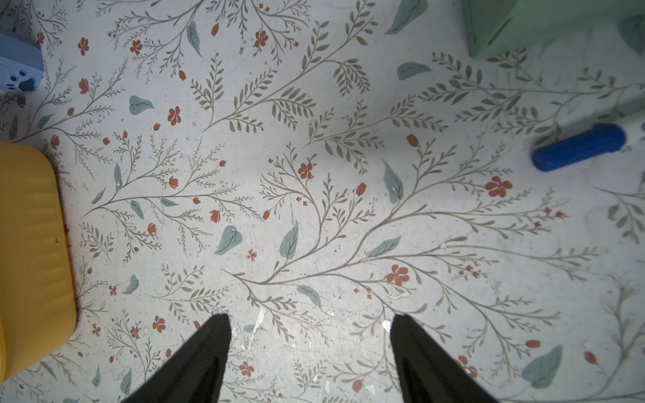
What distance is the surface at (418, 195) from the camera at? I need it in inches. Depth: 6.8 inches.
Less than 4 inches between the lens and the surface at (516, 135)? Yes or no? No
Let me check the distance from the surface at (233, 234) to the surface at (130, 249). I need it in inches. About 5.1 inches, straight-line.
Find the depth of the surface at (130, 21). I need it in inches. Close to 9.4 inches.
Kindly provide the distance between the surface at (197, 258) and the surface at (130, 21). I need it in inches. Looks like 9.6 inches.
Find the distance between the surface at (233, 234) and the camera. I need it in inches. Approximately 8.5 inches.
